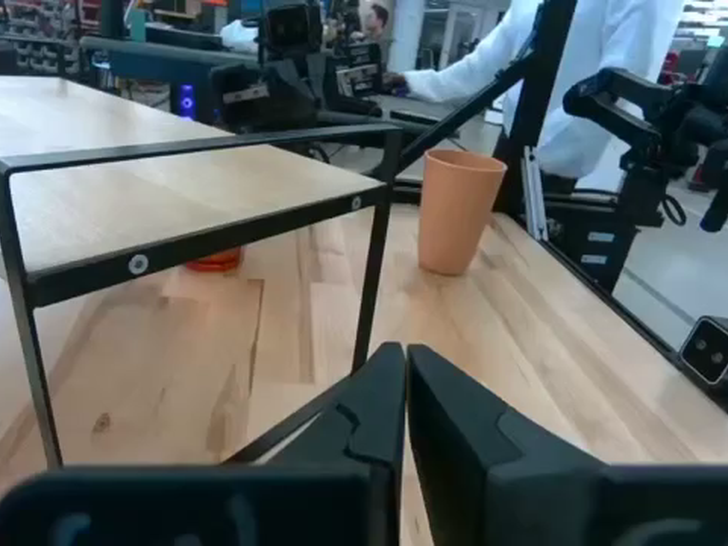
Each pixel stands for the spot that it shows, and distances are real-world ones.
Determine the distance from the point at [18, 384] to the point at [592, 202]. Answer: 82.9 cm
Tell me how far into the scene the point at [135, 414] sits, measured from the camera. Answer: 31.1 cm
What is the distance between the point at [135, 414] and the point at [35, 194], measured point to point? Answer: 16.2 cm
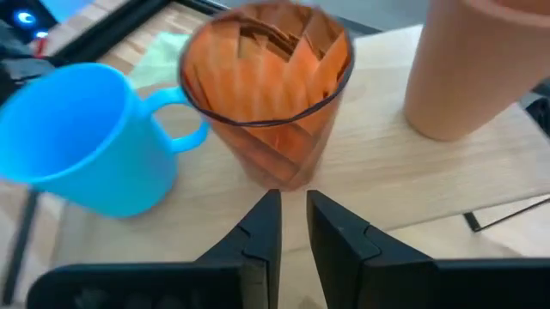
Determine the distance from the point at [241, 135] to the point at [252, 109]. Answer: 6.1 cm
Tell me how far into the scene the point at [252, 109] sits, measured from the camera. Answer: 18.9 cm
What is the distance between the point at [321, 253] and the point at [394, 180], measured point to point? Answer: 15.4 cm
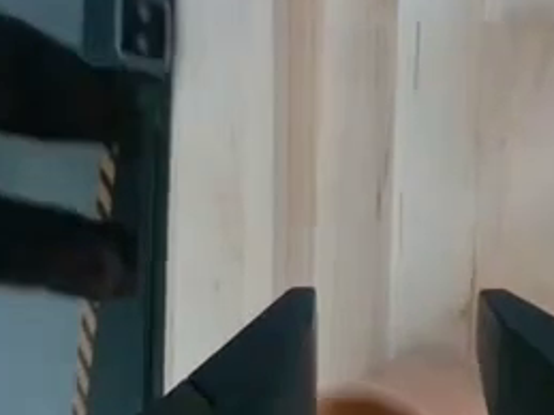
Determine the distance from the point at [503, 129] to the point at [291, 249]. Answer: 13.6 cm
Tell me how far into the scene the point at [204, 328] sits, measured from the camera. Answer: 42.6 cm
What is the distance between the point at [296, 52] and the point at [146, 131], measured point to point? Answer: 10.9 cm
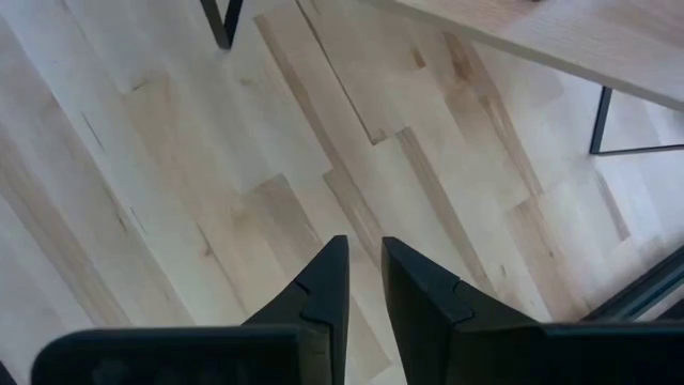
Determine the distance from the point at [106, 163] to the point at [113, 118]. Answer: 3.9 cm
Tell me how far into the scene the point at [137, 89] sits, measured from the camera. Answer: 30.0 cm
What is the distance between the point at [633, 250] and the point at [311, 203], measured point to point? Answer: 37.0 cm
